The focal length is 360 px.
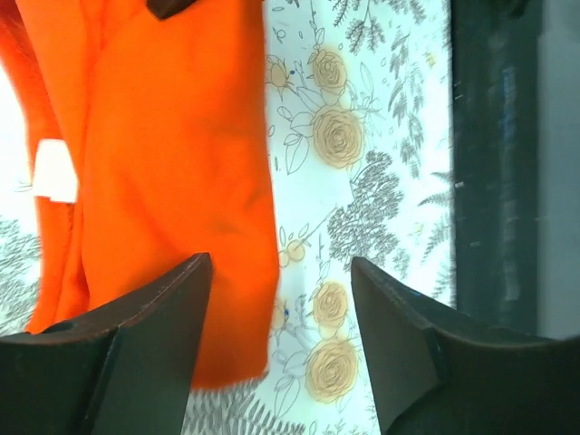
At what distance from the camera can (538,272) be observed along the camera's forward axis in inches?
13.15

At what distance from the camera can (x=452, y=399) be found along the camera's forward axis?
6.3 cm

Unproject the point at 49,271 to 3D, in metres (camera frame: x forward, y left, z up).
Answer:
(0.145, 0.096, -0.021)

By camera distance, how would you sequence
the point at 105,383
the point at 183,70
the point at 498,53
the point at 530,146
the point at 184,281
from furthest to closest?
the point at 530,146 > the point at 498,53 > the point at 183,70 > the point at 184,281 > the point at 105,383

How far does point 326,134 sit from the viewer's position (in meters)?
0.222

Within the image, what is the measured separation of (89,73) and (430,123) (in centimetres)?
22.8

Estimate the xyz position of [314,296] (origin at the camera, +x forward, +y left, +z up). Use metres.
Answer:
(0.216, -0.019, -0.046)

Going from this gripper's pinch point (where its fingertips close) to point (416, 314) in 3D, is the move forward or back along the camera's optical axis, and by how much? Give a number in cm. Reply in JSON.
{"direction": "back", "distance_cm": 6.5}

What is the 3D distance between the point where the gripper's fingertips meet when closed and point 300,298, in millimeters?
69

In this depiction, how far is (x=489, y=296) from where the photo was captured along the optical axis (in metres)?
0.297

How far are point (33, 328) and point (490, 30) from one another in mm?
386

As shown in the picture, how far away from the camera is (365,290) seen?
124 mm

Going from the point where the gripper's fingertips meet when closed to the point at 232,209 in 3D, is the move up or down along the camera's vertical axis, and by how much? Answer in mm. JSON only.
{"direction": "up", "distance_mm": 23}

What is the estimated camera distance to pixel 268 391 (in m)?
0.201

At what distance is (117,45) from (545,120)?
382 millimetres

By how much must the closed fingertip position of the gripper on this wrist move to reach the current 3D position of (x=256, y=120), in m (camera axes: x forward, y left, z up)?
(0.002, 0.010, 0.061)

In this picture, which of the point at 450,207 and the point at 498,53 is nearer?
the point at 450,207

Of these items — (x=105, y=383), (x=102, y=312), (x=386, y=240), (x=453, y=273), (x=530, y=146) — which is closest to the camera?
(x=105, y=383)

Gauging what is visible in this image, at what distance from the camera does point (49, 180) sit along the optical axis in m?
0.146

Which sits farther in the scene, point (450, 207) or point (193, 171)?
point (450, 207)

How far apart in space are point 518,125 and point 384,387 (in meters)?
0.318

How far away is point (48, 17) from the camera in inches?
5.23

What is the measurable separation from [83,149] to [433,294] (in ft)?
0.800

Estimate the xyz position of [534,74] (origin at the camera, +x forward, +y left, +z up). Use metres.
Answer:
(0.335, -0.240, 0.139)

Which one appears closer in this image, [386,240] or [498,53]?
[386,240]

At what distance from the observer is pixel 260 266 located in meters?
0.158

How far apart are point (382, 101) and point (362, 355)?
0.172 m
